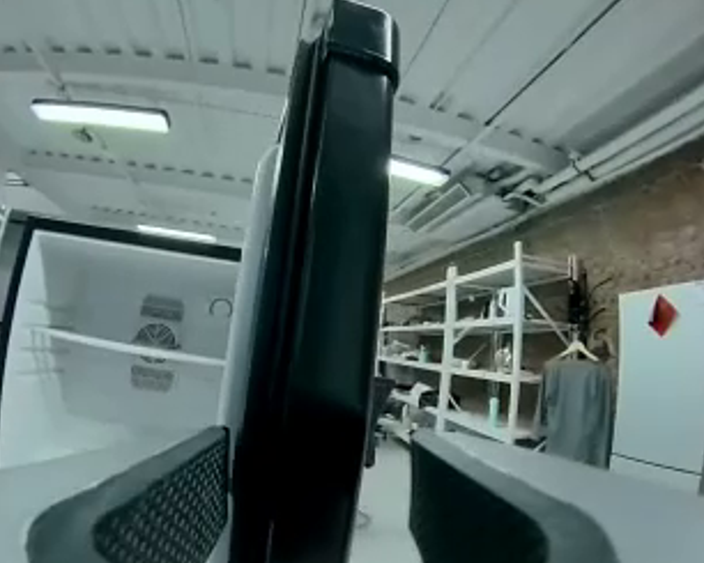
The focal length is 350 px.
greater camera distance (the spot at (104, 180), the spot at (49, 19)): The spot at (104, 180)
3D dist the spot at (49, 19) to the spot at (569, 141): 4.0 meters
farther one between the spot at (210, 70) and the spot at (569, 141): The spot at (569, 141)
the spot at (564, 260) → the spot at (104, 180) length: 5.2 meters
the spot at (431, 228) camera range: 4.1 meters
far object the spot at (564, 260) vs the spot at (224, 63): The spot at (564, 260)
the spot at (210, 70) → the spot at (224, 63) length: 0.1 meters
